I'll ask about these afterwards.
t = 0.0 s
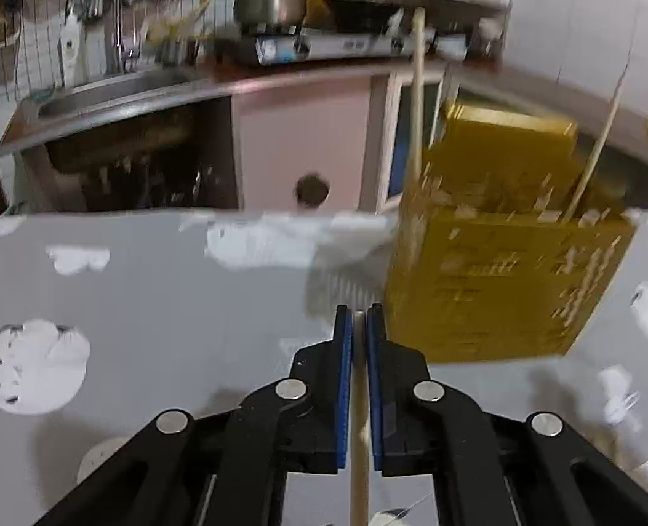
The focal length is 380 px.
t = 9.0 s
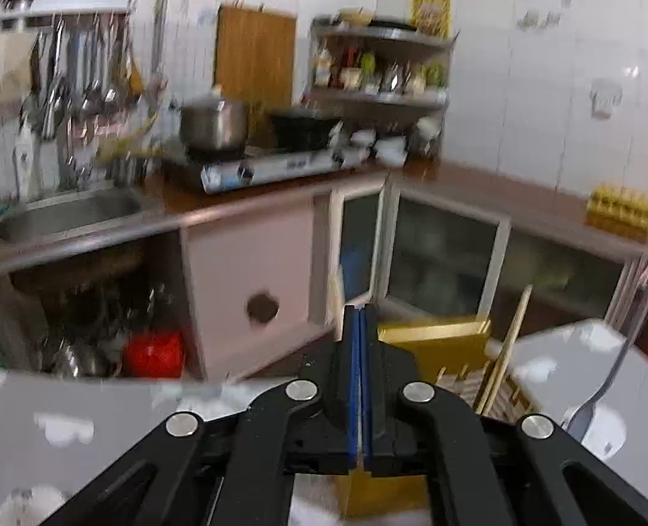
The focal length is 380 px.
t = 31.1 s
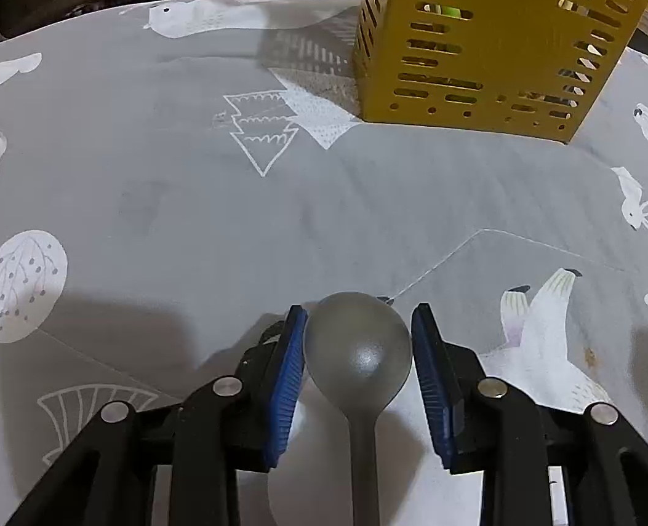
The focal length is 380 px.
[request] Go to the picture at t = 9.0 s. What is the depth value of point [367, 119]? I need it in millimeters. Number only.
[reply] 2082
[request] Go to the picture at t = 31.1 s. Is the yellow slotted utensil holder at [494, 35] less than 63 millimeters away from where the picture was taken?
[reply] nope
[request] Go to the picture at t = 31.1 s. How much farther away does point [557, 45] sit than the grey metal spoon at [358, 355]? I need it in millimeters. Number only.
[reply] 45
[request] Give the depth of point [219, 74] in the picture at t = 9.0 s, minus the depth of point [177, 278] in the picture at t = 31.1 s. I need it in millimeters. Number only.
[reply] 1269
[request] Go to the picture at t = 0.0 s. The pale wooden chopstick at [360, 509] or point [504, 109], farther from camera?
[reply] point [504, 109]
